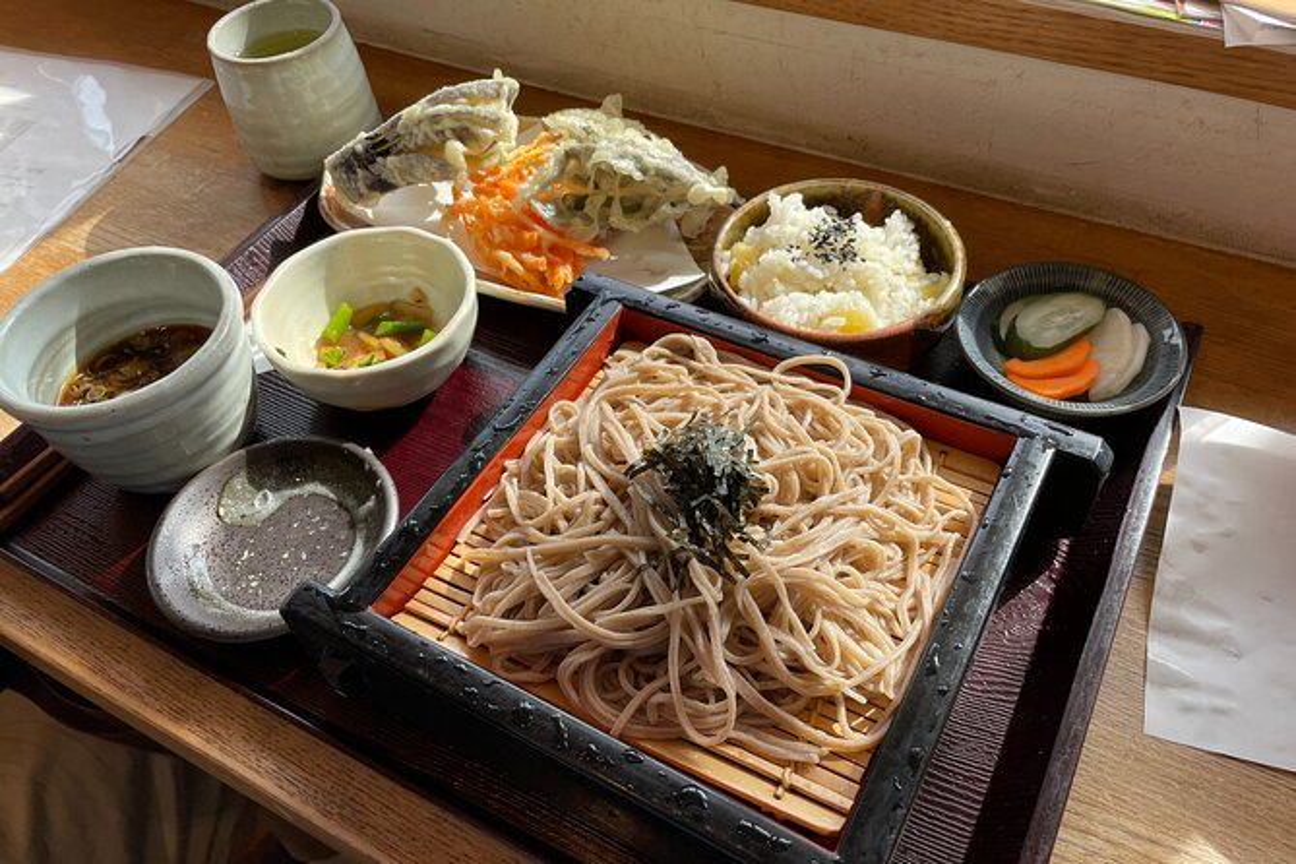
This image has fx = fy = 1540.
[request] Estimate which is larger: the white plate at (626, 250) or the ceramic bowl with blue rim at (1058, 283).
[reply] the white plate
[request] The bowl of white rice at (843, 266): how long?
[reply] 0.106 m
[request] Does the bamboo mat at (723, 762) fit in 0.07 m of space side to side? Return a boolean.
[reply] false
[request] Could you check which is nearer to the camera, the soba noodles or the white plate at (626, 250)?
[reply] the soba noodles
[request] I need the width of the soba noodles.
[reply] 0.168 m
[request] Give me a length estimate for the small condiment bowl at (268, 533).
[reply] 0.103 m
